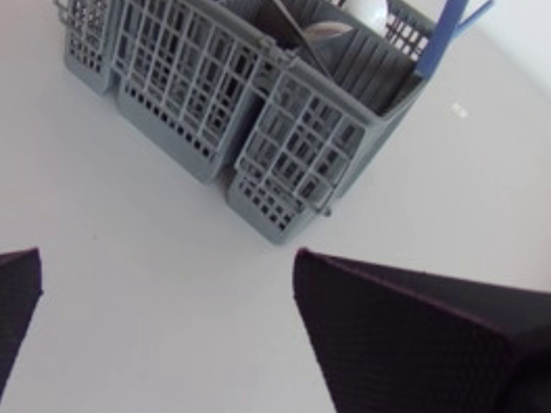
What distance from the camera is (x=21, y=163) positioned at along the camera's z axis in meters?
0.26

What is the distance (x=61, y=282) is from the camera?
9.02 inches

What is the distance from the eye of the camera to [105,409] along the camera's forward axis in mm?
203

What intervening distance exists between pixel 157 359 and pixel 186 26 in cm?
17.3

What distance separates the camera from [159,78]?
0.27m

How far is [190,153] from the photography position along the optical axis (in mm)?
292

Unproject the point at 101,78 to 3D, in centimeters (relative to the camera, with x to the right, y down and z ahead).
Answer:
(-11.7, -8.6, 29.7)

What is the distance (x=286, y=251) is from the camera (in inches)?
11.74

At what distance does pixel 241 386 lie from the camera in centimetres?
23.7

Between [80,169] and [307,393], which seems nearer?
[307,393]

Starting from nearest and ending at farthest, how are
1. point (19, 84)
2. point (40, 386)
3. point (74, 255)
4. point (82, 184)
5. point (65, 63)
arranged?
point (40, 386) < point (74, 255) < point (82, 184) < point (19, 84) < point (65, 63)

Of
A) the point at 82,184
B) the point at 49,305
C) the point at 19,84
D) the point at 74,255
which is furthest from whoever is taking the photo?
the point at 19,84

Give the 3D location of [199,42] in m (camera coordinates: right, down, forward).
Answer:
(-0.038, -0.085, 0.233)

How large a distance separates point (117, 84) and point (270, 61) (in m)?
0.15

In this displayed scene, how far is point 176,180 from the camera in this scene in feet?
0.97

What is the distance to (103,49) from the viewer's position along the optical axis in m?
0.27

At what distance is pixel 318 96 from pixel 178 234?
118mm

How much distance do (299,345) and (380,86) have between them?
15.4cm

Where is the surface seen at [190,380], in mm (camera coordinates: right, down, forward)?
(-39, 90, 229)

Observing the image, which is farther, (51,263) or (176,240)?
(176,240)

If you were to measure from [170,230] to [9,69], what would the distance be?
171 millimetres

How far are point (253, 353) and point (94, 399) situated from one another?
0.09m

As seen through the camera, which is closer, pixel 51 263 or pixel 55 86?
pixel 51 263
